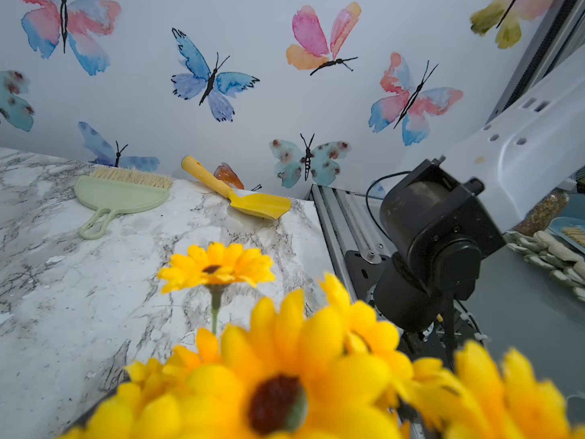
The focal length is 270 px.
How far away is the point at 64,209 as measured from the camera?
1.049 ft

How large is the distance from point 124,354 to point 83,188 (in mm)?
254

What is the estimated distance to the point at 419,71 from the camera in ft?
1.592

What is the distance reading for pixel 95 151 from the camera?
0.495 m

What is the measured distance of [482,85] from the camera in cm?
50.9

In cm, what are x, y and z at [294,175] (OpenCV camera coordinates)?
(0.3, -8.4, 56.1)

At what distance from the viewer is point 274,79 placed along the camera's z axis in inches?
18.53

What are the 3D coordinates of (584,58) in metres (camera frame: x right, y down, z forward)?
(0.187, -0.097, 0.189)

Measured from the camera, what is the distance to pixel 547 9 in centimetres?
46.1

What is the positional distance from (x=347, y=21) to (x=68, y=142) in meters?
0.524

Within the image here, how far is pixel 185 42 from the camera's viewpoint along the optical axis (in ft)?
1.432

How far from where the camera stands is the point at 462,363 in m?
0.073

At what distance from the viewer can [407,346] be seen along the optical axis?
0.822ft

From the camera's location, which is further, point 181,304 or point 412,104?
point 412,104

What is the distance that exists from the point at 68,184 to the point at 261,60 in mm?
344

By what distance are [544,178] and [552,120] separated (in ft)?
0.113

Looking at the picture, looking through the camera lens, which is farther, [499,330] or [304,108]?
[304,108]

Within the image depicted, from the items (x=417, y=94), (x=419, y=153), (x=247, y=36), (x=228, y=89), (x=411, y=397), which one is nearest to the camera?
(x=411, y=397)

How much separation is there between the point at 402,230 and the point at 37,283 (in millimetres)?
326

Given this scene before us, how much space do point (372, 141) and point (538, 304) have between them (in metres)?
0.349

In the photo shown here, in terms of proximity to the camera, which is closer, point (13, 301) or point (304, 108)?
point (13, 301)

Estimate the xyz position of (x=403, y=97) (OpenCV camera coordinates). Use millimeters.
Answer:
(196, -203, 505)

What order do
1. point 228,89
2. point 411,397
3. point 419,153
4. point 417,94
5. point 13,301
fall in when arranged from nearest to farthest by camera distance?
point 411,397
point 13,301
point 228,89
point 417,94
point 419,153
